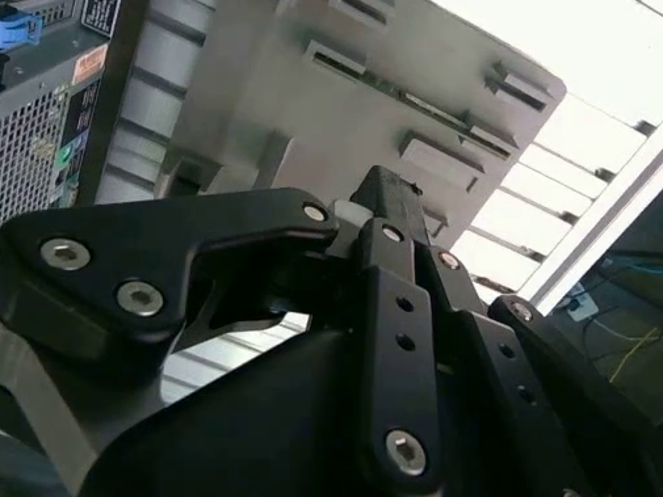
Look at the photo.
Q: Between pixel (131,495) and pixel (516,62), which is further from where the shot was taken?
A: pixel (516,62)
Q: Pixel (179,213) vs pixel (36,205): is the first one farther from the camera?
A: No
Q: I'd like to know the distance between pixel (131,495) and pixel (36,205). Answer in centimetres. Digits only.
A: 30.9
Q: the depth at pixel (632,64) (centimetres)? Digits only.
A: 31.3
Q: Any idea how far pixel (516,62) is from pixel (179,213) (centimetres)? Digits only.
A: 27.9
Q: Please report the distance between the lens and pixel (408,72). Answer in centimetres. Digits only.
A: 31.8
